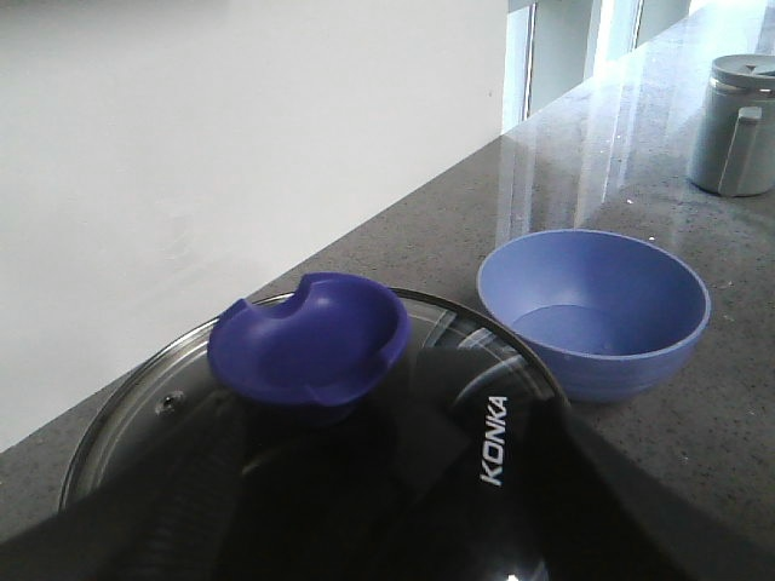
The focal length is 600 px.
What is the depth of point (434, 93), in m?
0.648
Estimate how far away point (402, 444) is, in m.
0.187
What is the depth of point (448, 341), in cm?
23.1
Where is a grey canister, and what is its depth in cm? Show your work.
Position in the image: (733, 160)
Opposite edges: (731, 56), (731, 196)
Apparent span = 196 - 56 = 140 px
Real span ~ 14.2 cm
Depth = focal length * real span / apparent span = 600 * 14.2 / 140 = 60.9 cm
